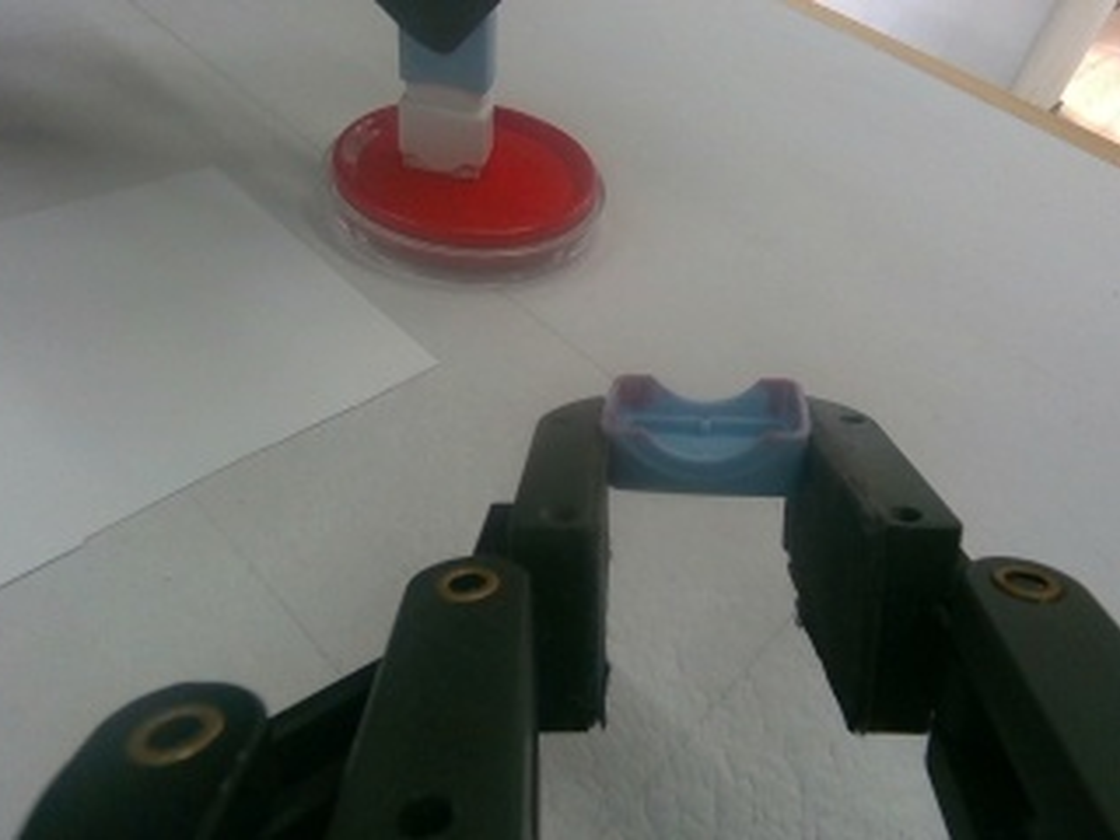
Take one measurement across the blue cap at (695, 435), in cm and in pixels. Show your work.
Real span ≈ 2.2 cm
Endpoints: (606, 433), (806, 438)
Span in the image = √((806 − 606)² + (438 − 433)²) = 200 px
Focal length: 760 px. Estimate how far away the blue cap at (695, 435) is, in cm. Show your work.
Depth = focal length × real span ÷ span in the image = 760 × 2.2 ÷ 200 = 8.4 cm
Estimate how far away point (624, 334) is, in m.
0.204
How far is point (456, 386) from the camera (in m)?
0.180
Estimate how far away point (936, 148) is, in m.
0.323
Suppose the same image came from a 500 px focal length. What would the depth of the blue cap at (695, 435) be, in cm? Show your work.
Depth = focal length × real span ÷ span in the image = 500 × 2.2 ÷ 200 = 5.5 cm
